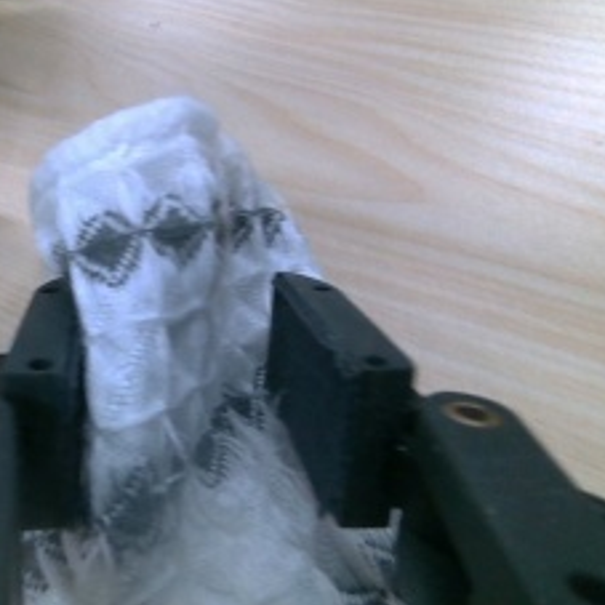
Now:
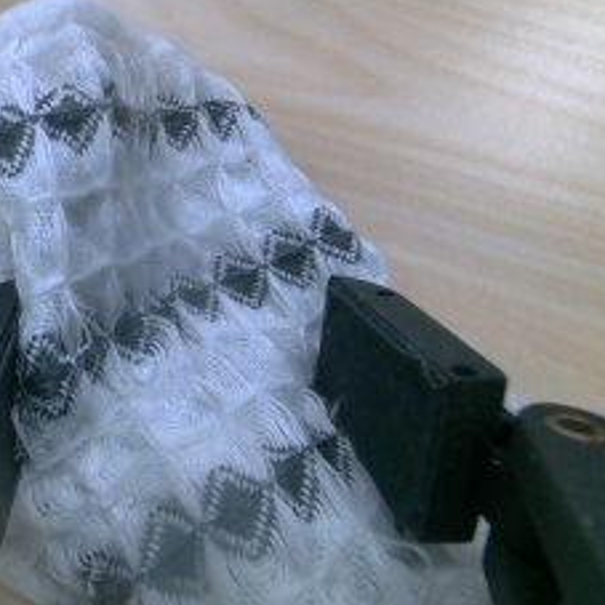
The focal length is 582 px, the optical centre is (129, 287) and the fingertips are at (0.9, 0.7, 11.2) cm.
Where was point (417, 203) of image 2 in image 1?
[457, 311]
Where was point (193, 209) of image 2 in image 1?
[242, 315]
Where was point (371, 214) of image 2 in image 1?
[415, 323]
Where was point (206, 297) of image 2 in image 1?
[250, 407]
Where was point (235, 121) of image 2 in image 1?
[280, 230]
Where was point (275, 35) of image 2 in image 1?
[317, 142]
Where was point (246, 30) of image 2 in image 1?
[289, 137]
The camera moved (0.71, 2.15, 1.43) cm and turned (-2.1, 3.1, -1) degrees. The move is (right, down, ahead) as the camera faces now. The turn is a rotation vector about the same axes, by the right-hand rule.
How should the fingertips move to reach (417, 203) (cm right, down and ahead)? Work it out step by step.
In image 1: (457, 311)
Lens distortion: small
Without the rotation = (457, 311) rotated by (2.1, -3.1, 1) degrees = (416, 295)
Shift in y = 295 − 203 = 92 px
Pixels from centre = 295 − 287 = 8 px
Depth = (focal length × move down − pixels from centre × move ahead) / shift = (582 × 2.15 − 8 × 1.43) / 92 = (1251.3 − 11.44) / 92 = 1239.86 / 92 = 13.5 cm
Right of the camera = (x − centre x) × depth / focal length = (417 − 129) × 13.5 / 582 = 6.7 cm
Down from the camera = (y − centre y) × depth / focal length = (203 − 287) × 13.5 / 582 = -1.9 cm
From the fingertips = (right, down, depth) − fingertips = (6.7, -1.9, 13.5) − (0.9, 0.7, 11.2) = (5.8, -2.6, 2.3) cm
Between the fingers? no
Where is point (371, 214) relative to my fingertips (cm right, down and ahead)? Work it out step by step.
In image 1: (415, 323)
Lens distortion: small
Without the rotation = (415, 323) rotated by (2.1, -3.1, 1) degrees = (376, 306)
Shift in y = 306 − 214 = 92 px
Pixels from centre = 306 − 287 = 19 px
Depth = (focal length × move down − pixels from centre × move ahead) / shift = (582 × 2.15 − 19 × 1.43) / 92 = (1251.3 − 27.17) / 92 = 1224.13 / 92 = 13.3 cm
Right of the camera = (x − centre x) × depth / focal length = (371 − 129) × 13.3 / 582 = 5.5 cm
Down from the camera = (y − centre y) × depth / focal length = (214 − 287) × 13.3 / 582 = -1.7 cm
From the fingertips = (right, down, depth) − fingertips = (5.5, -1.7, 13.3) − (0.9, 0.7, 11.2) = (4.6, -2.4, 2.1) cm
Between the fingers? no
